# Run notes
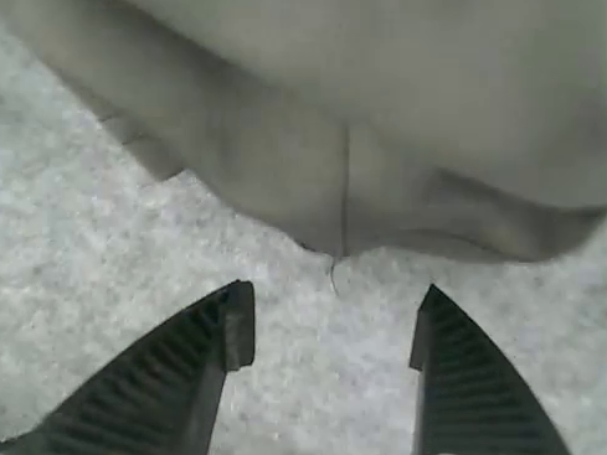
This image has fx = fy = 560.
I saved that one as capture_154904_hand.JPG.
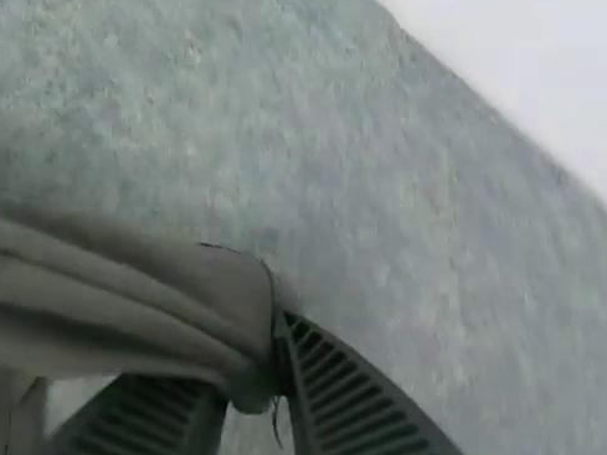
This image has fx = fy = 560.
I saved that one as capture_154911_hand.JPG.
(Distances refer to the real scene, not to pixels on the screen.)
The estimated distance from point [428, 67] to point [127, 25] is 220 mm.
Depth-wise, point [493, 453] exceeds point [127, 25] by 83 mm.
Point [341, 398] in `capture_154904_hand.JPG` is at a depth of 178 mm.
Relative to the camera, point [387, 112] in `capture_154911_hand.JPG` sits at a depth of 373 mm.
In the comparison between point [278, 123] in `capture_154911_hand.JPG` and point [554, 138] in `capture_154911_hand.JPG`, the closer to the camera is point [278, 123] in `capture_154911_hand.JPG`.
